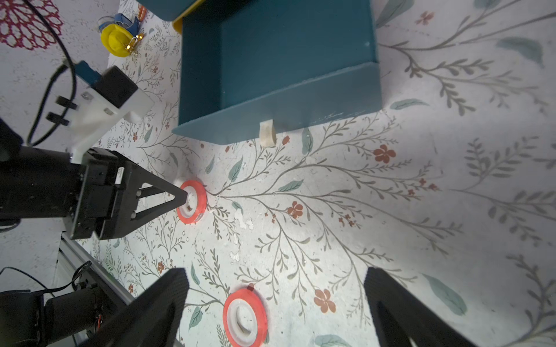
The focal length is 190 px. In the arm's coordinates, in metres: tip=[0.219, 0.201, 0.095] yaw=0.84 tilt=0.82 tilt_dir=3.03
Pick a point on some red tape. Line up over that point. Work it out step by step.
Red tape: pixel (190, 183)
Spot straight below the gripper: (330, 249)
Gap right in the picture ~ -0.195 m
Gap up in the picture ~ 0.063 m
Picture right, in the arm's axes = (cos(yaw), sin(yaw)) = (cos(0.84), sin(0.84)) = (0.667, 0.745)
Picture up, in the arm's axes = (-sin(yaw), cos(yaw)) = (-0.745, 0.667)
Move = gap right * picture right + gap up * picture up = -0.195 * (0.667, 0.745) + 0.063 * (-0.745, 0.667) = (-0.177, -0.103) m
New position = tip + move = (0.219, 0.201) + (-0.177, -0.103) = (0.042, 0.098) m
Distance to move = sqrt((-0.177)**2 + (-0.103)**2) = 0.205 m
Lined up to begin with (within 0.02 m)? 0.205 >= 0.02, so no
